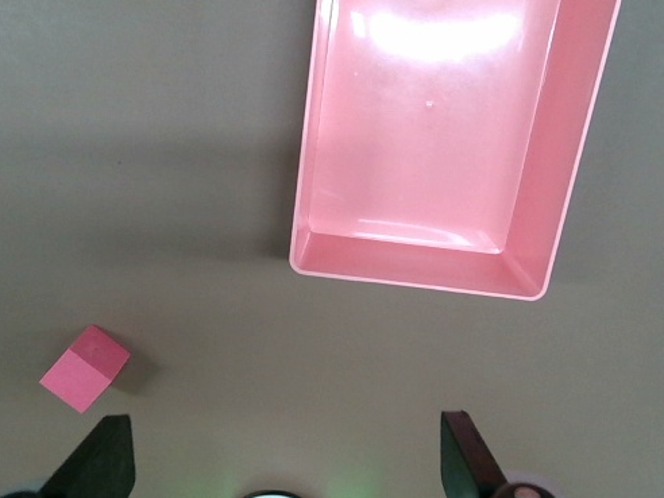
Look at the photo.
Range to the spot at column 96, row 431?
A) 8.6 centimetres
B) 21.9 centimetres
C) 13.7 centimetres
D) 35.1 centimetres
C
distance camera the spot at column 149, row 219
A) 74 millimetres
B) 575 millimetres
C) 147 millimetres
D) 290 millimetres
B
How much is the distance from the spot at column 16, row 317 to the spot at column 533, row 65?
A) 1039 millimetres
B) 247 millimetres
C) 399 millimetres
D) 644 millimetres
D
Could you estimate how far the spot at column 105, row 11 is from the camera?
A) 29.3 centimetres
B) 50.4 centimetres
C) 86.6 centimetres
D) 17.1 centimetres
B
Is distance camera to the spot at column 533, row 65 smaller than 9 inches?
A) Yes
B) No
B
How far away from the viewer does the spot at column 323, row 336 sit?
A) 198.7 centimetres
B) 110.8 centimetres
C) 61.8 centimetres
C
